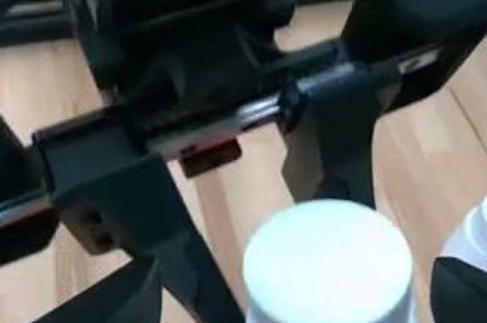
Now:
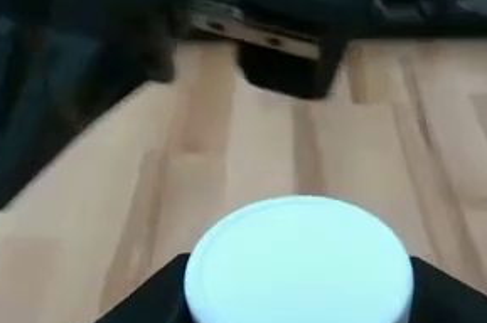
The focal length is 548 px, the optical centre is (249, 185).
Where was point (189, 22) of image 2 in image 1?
moved
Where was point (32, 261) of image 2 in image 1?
out of view
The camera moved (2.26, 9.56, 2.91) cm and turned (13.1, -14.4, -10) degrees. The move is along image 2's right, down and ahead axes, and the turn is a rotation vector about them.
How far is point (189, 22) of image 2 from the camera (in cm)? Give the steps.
In image 1: it moved, so can't triangulate
Estimated depth ≈ 18.5 cm
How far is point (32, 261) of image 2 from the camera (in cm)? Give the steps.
In image 1: out of view, so can't triangulate
Estimated depth ≈ 30.6 cm
